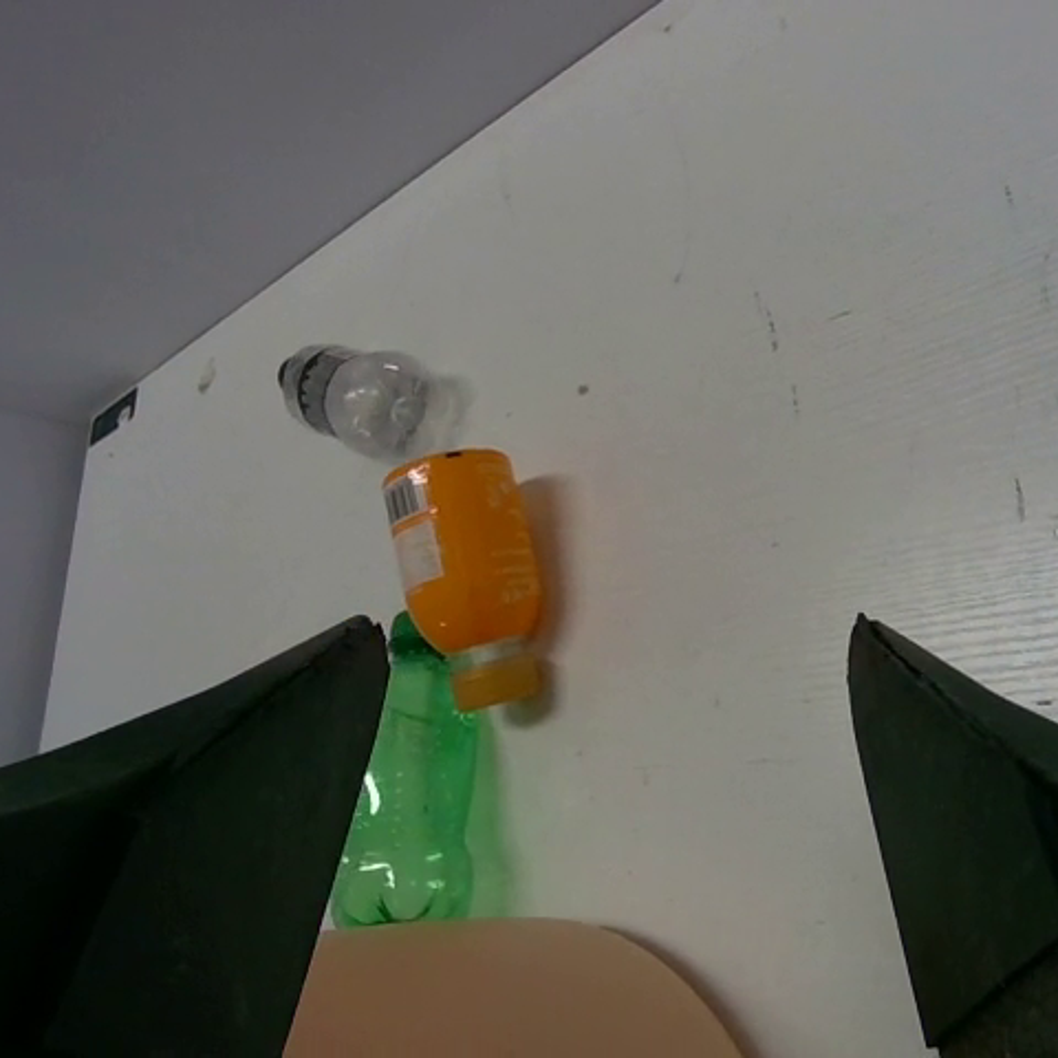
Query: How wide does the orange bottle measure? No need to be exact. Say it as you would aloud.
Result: six centimetres
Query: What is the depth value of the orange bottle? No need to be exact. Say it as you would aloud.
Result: thirty-nine centimetres
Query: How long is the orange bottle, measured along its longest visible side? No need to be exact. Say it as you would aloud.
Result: twelve centimetres
